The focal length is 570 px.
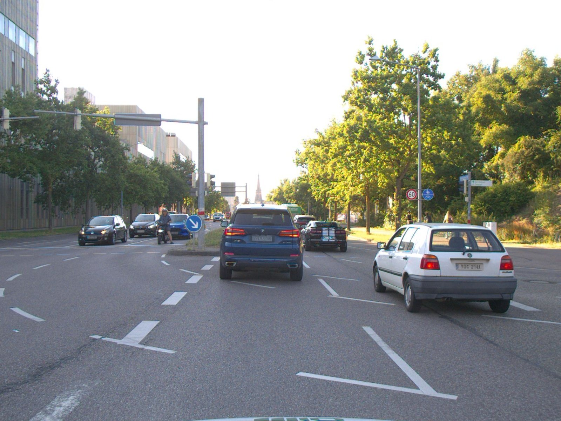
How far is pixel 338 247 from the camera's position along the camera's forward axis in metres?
28.2

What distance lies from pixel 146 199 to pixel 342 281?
226ft

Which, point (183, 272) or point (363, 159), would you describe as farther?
point (363, 159)

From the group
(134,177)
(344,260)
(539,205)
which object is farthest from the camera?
(134,177)

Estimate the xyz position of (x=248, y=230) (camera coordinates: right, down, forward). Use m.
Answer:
(-0.69, 0.42, 12.20)

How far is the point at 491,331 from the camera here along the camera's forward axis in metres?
7.74

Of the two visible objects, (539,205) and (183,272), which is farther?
(539,205)

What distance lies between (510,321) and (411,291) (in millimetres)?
1571

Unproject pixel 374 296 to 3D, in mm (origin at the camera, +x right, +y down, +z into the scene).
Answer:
(1815, 1582, 11009)

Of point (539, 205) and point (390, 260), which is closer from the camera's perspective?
point (390, 260)

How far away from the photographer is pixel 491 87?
4917 cm

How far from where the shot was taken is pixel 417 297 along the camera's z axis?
9.24m

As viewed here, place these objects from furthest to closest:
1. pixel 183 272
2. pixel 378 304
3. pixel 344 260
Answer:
pixel 344 260 > pixel 183 272 > pixel 378 304

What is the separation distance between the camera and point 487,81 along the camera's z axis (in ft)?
163

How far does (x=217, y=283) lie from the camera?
12.6m

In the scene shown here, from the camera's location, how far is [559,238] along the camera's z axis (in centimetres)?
3008

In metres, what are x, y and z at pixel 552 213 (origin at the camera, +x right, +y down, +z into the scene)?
(16.08, 0.18, 33.82)

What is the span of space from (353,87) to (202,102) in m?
16.4

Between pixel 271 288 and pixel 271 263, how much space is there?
51 cm

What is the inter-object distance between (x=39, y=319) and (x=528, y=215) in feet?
118

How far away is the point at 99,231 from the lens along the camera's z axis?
92.7ft

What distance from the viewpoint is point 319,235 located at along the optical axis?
24.9m

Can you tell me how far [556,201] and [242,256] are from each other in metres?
27.5
